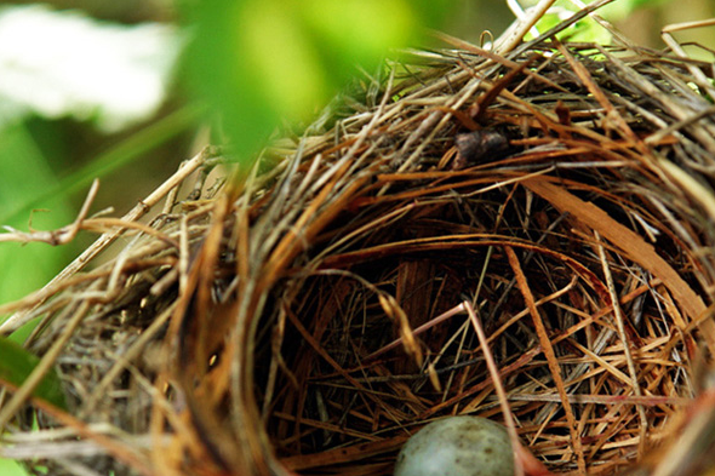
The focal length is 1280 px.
Can you tell me which is farther away, the blurred leaf at x=1, y=70 or the speckled egg at x=457, y=465? the blurred leaf
how far between the blurred leaf at x=1, y=70 and the speckled egg at x=457, y=465 approximately 6 in
